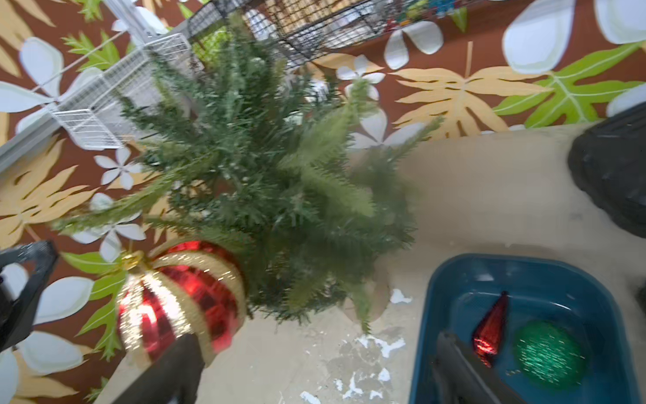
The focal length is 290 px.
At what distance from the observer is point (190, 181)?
0.243 metres

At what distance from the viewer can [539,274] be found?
33.6 centimetres

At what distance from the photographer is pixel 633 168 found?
33.1 cm

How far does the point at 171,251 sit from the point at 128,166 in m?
0.634

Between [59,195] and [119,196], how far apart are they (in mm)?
111

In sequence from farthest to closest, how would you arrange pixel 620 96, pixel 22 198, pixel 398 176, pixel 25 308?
pixel 22 198 → pixel 620 96 → pixel 398 176 → pixel 25 308

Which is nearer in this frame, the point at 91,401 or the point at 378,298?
the point at 378,298

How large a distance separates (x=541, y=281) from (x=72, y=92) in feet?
2.860

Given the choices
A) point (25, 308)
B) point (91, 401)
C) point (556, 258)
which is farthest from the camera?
point (91, 401)

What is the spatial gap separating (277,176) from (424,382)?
249 mm

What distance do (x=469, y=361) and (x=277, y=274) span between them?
0.593 ft

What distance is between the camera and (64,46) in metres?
0.584

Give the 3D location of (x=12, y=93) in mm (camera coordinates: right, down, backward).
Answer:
(-585, -191, -525)

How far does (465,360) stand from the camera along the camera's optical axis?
82 millimetres

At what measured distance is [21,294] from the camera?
0.200 m

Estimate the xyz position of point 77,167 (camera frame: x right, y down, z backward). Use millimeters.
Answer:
(-527, -69, -612)

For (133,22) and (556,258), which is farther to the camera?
(133,22)

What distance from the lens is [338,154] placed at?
0.731 ft

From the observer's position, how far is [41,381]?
0.578m

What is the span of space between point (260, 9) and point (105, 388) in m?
0.782

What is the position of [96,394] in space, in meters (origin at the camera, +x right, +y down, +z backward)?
(-0.497, 0.390, -0.656)

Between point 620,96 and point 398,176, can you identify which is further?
point 620,96

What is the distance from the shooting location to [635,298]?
322 mm
